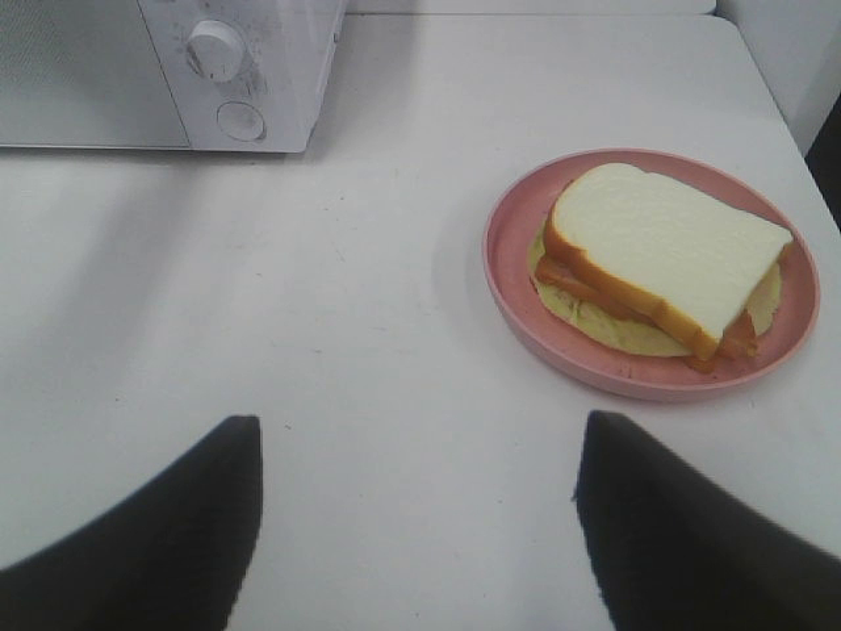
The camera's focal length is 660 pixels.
(1) Q: lateral offset of the pink plate at [519, 309] from the end effector's fingertips.
Solution: In the left-right direction, the pink plate at [519, 309] is displaced from the claw by 69 mm right.
(2) How far does the arm still need to advance before the fingertips are even with the pink plate at [519, 309]?
Solution: The fingertips would come level with the pink plate at [519, 309] after a forward move of 288 mm.
(3) teleop check: sideways distance from claw to the sandwich at [664, 251]?
Solution: The left-right offset of the sandwich at [664, 251] with respect to the end effector is 150 mm right.
(4) What's the depth to the sandwich at [664, 251]?
Solution: The estimated depth of the sandwich at [664, 251] from the camera is 392 mm.
